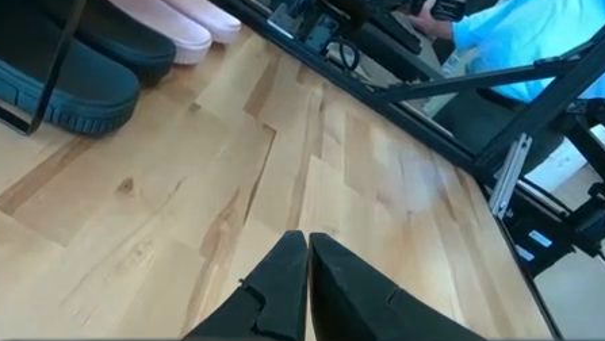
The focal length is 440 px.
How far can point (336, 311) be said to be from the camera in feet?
0.26

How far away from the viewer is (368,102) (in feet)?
2.36

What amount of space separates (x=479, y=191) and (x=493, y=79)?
18.0 cm

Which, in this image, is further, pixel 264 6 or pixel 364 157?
pixel 264 6

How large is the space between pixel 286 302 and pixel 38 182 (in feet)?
0.77

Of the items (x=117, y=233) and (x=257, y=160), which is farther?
(x=257, y=160)

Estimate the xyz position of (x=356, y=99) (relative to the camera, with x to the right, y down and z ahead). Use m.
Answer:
(0.084, -0.113, 0.706)

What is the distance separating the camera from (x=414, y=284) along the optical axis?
0.41 meters

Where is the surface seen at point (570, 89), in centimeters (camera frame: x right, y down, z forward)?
(41.1, -12.4, 70.5)

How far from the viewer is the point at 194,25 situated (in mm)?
473

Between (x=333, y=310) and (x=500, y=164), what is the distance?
2.502 feet

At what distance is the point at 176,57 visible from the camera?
1.413 ft

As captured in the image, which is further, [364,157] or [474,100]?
[474,100]

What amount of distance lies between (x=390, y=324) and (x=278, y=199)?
0.32m

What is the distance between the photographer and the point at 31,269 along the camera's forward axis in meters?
0.21

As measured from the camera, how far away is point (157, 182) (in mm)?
307

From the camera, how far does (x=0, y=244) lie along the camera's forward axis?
207 mm
